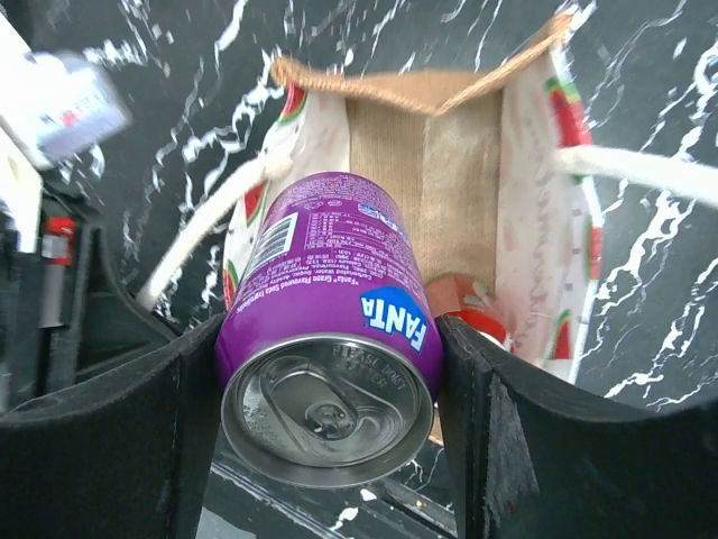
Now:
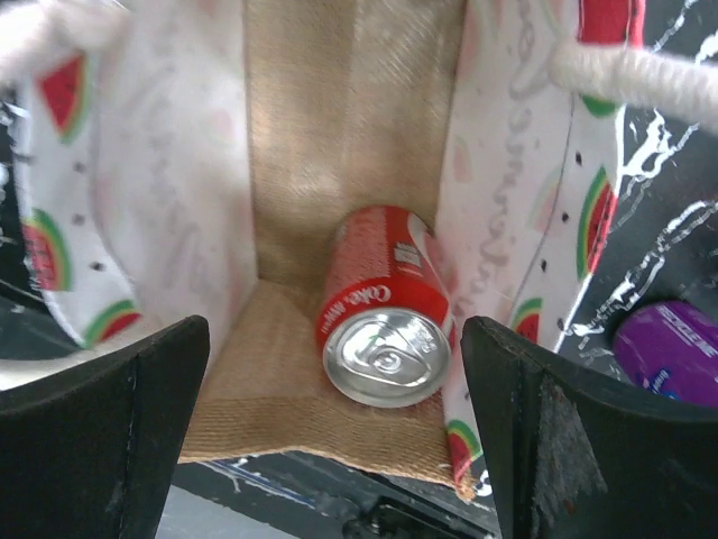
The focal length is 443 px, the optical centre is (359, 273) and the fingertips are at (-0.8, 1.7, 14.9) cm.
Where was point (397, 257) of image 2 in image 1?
[466, 301]
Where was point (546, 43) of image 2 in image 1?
[548, 149]
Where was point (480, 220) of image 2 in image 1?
[527, 274]
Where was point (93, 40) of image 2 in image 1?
[274, 176]
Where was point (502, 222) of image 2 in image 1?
[540, 271]
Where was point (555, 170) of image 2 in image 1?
[567, 223]
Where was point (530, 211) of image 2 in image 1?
[556, 255]
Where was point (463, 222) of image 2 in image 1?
[515, 280]
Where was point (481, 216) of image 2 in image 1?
[527, 271]
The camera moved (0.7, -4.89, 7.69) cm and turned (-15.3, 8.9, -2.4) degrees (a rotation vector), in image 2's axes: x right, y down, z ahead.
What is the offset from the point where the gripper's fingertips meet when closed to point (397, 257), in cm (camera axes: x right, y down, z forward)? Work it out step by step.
Same point in image 1: (466, 301)
Lens distortion: small
Without the rotation = (466, 301) rotated by (15.3, -8.9, 2.4) degrees = (397, 185)
Disparity in y = 185 - 257 = -72 px
Pixels from centre = 185 - 273 = -88 px
Depth = (focal length * move down - pixels from centre * move ahead) / disparity = (443 * (-4.89) - (-88) * 7.69) / (-72) = (-2166.27 - (-676.72)) / (-72) = -1489.55 / (-72) = 20.7 cm
Right of the camera = (x - centre x) * depth / focal length = (397 - 359) * 20.7 / 443 = 1.8 cm
Down from the camera = (y - centre y) * depth / focal length = (257 - 273) * 20.7 / 443 = -0.7 cm
Offset = (right, down, depth) - fingertips = (1.8, -0.7, 20.7) - (-0.8, 1.7, 14.9) = (2.6, -2.4, 5.8) cm
Between the fingers? no
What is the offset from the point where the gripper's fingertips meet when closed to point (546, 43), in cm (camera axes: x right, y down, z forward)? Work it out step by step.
Same point in image 1: (548, 149)
Lens distortion: small
Without the rotation = (548, 149) rotated by (15.3, -8.9, 2.4) degrees = (495, 27)
Disparity in x = 495 - 546 = -51 px
Pixels from centre = 495 - 359 = 136 px
Depth = (focal length * move right - pixels from centre * move ahead) / disparity = (443 * 0.7 - 136 * 7.69) / (-51) = (310.1 - 1045.84) / (-51) = -735.74 / (-51) = 14.4 cm
Right of the camera = (x - centre x) * depth / focal length = (546 - 359) * 14.4 / 443 = 6.1 cm
Down from the camera = (y - centre y) * depth / focal length = (43 - 273) * 14.4 / 443 = -7.5 cm
Offset = (right, down, depth) - fingertips = (6.1, -7.5, 14.4) - (-0.8, 1.7, 14.9) = (6.9, -9.2, -0.5) cm
Between the fingers? no
